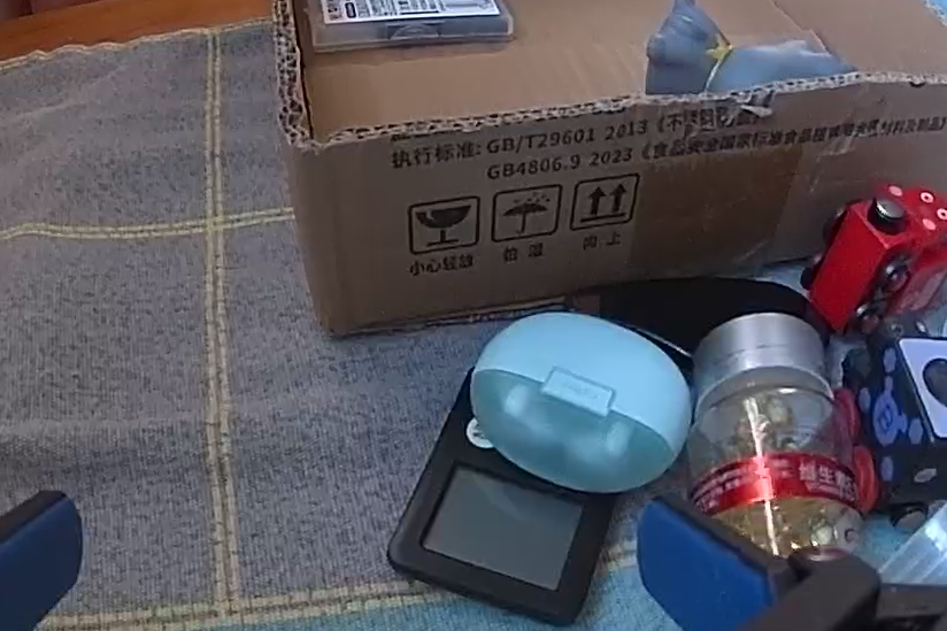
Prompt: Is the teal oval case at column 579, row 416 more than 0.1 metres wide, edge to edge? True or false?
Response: false

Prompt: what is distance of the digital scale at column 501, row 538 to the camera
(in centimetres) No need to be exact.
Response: approx. 21 centimetres

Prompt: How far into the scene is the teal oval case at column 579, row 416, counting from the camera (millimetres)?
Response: approx. 208 millimetres

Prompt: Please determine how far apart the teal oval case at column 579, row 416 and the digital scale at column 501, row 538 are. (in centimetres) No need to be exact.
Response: approx. 4 centimetres

